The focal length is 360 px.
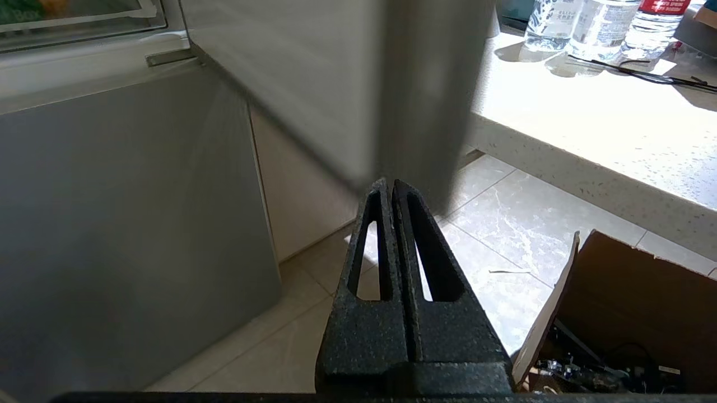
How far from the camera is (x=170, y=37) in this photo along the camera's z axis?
60.3 cm

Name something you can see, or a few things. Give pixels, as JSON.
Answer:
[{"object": "open cardboard box", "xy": [627, 303]}, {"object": "pale counter", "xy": [587, 122]}]
